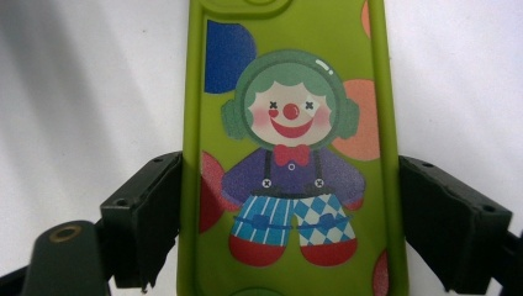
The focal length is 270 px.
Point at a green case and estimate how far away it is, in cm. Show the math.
Position in the image: (291, 231)
Edges: (184, 148), (396, 148)
Span in pixels = 396 − 184 = 212 px
Actual span ≈ 6.6 cm
Depth = focal length × actual span ÷ span in pixels = 270 × 6.6 ÷ 212 = 8.4 cm
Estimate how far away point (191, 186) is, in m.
0.08
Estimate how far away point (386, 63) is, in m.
0.09
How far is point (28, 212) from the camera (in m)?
0.10
